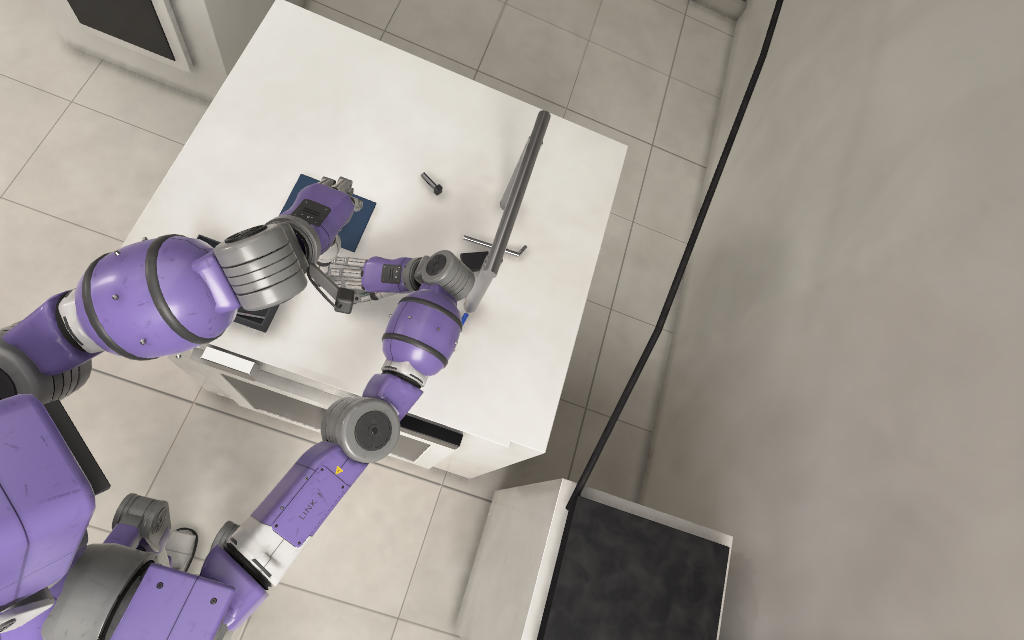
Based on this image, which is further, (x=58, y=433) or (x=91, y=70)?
(x=91, y=70)

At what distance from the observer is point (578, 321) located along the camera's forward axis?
4.059ft

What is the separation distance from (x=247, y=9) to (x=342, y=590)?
1.84 m

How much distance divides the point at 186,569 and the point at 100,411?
52.7 centimetres

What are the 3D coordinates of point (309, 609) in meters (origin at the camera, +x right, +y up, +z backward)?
(-0.583, -0.833, -1.698)

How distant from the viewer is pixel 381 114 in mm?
1278

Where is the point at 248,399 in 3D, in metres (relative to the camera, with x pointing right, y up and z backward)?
(-0.668, -0.202, -1.497)

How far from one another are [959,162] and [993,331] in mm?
404

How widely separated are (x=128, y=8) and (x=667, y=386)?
2082mm

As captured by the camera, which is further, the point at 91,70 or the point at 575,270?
the point at 91,70

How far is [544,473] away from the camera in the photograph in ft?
6.50

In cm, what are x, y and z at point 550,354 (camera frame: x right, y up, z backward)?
(7.8, -7.0, -119.9)

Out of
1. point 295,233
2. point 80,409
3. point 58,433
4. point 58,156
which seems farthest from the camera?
point 58,156

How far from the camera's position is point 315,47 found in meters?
1.29

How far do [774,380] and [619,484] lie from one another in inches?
28.52

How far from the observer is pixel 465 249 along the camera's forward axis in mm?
1227

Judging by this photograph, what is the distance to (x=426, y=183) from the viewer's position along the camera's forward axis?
1.25 m

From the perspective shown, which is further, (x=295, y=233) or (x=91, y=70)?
(x=91, y=70)

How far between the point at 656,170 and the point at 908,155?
1218 millimetres

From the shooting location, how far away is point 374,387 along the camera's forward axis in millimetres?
895

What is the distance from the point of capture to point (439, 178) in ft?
4.15

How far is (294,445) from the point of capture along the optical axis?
1824 millimetres

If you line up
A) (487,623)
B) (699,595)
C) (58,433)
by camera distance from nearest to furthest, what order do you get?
(58,433), (699,595), (487,623)
